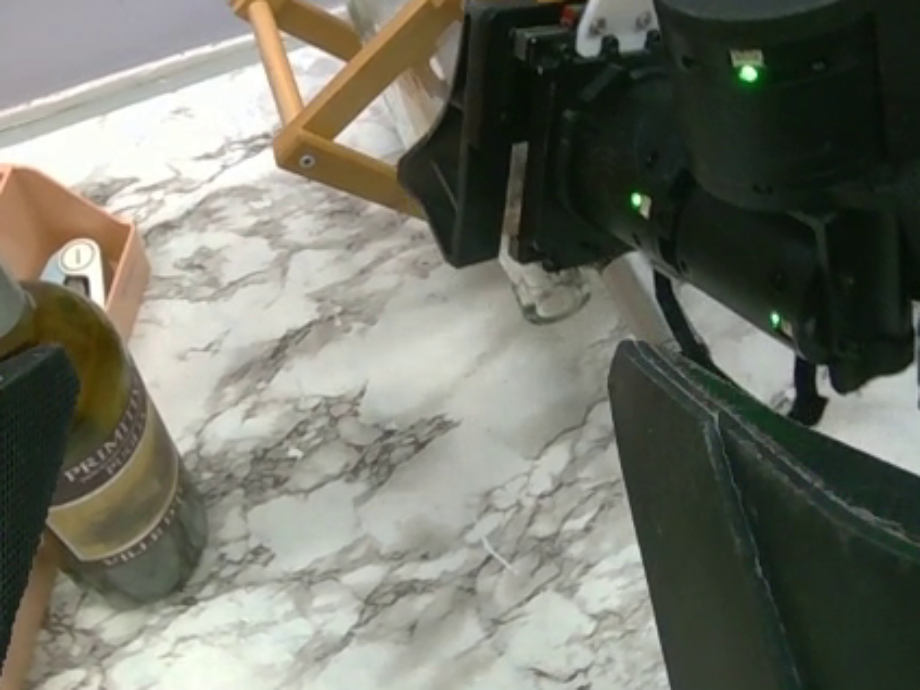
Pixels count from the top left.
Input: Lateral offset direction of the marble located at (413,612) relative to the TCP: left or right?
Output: Right
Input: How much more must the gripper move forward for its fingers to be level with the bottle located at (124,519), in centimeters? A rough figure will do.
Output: 8 cm
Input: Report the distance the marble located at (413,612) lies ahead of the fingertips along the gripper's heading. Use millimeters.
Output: 77 mm
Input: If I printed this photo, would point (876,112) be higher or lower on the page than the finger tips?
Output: Higher
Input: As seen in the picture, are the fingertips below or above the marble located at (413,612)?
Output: Above
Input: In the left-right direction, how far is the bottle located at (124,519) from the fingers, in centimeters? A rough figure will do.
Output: Left 10 cm
